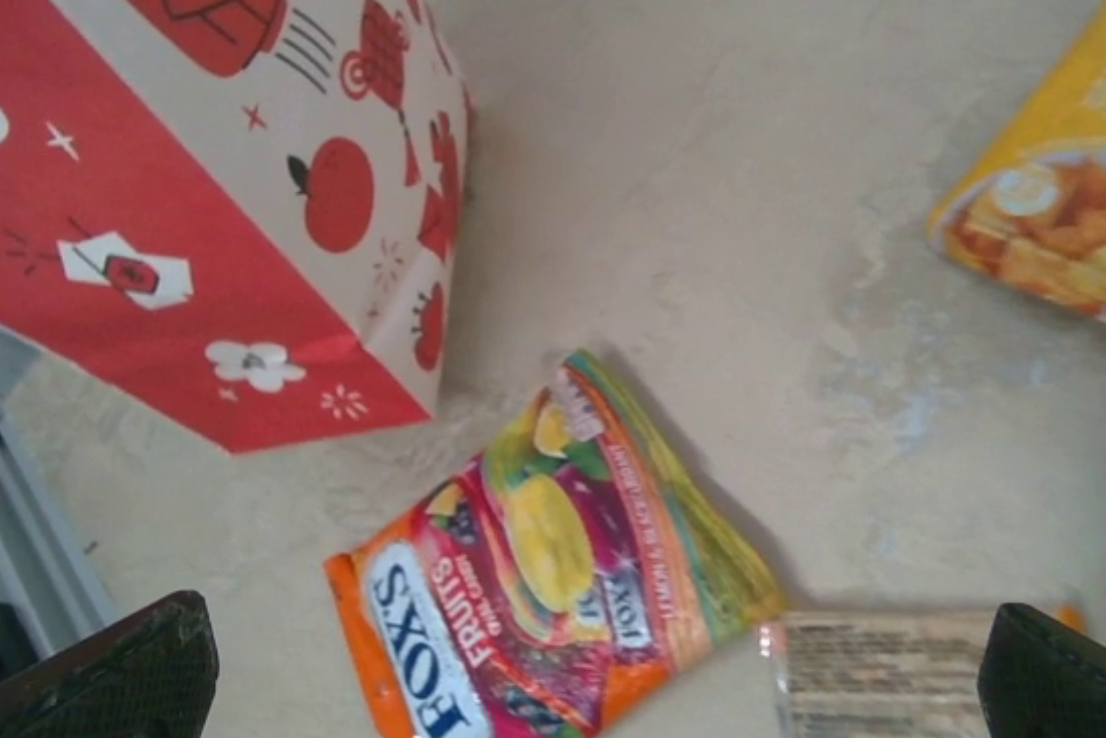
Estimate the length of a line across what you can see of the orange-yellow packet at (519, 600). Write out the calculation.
Real size: about 16.3 cm
Endpoints: (372, 711), (686, 475)
Apparent size = sqrt((686 - 372)^2 + (711 - 475)^2) = 393 px
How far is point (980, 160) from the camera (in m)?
0.295
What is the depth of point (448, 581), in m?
0.314
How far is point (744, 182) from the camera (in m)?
0.356
